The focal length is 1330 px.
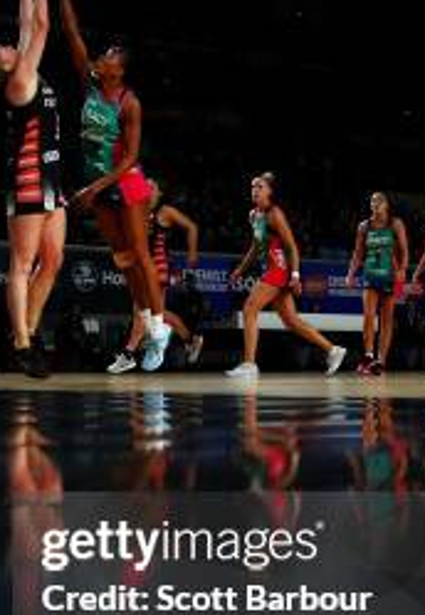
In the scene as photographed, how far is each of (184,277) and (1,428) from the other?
15.3 meters

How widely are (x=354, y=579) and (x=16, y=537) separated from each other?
14.5 inches

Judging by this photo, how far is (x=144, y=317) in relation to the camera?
7.70 meters

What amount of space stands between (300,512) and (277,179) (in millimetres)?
22571

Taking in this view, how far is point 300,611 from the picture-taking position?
2.79ft

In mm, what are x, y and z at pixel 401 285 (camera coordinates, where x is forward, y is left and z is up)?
(12277, -1717, 202)

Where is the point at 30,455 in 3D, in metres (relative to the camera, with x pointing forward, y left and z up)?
(2.10, 0.29, -0.24)

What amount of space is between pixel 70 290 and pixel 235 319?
2.62 meters

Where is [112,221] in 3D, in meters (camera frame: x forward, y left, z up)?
(7.70, 0.58, 0.50)

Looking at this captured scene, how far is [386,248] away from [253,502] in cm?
1101

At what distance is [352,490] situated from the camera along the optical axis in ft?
5.10

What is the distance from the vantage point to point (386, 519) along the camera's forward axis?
1265 millimetres

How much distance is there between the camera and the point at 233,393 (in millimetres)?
5250

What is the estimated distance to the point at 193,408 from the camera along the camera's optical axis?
3748 mm

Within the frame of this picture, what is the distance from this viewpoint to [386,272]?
1228cm

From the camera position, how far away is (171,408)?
146 inches

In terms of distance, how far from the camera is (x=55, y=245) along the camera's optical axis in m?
6.47
